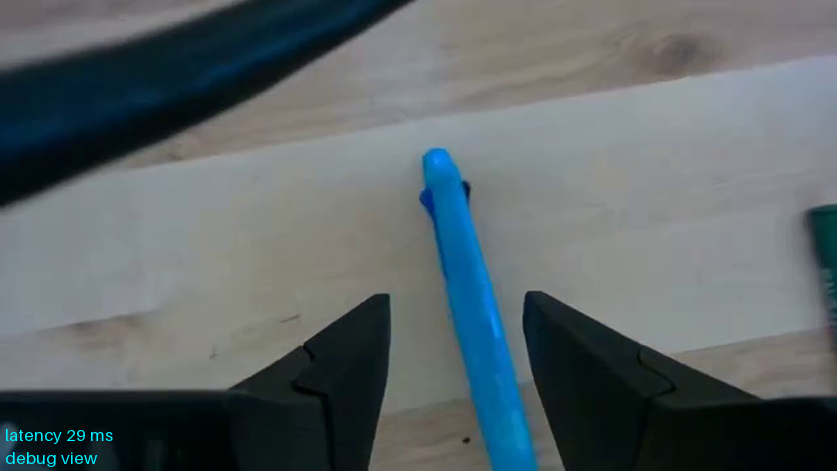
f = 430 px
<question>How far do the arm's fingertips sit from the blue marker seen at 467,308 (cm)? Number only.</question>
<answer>1.5</answer>
